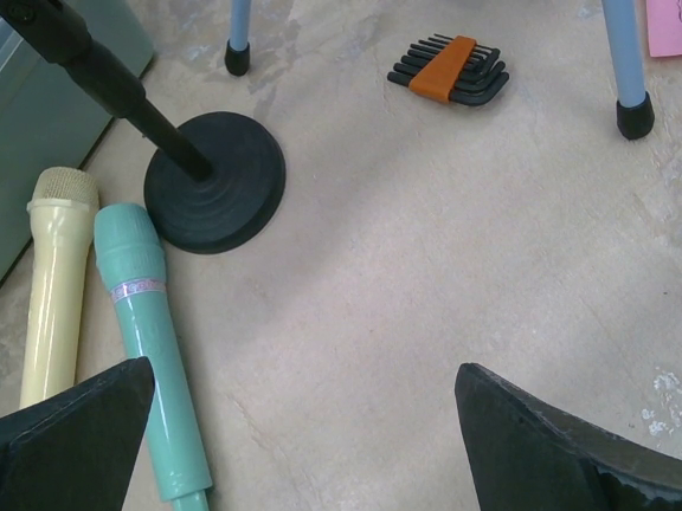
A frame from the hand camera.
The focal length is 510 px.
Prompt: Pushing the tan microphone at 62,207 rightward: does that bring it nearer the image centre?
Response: Yes.

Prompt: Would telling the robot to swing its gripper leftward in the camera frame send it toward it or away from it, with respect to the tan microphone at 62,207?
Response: Toward it.

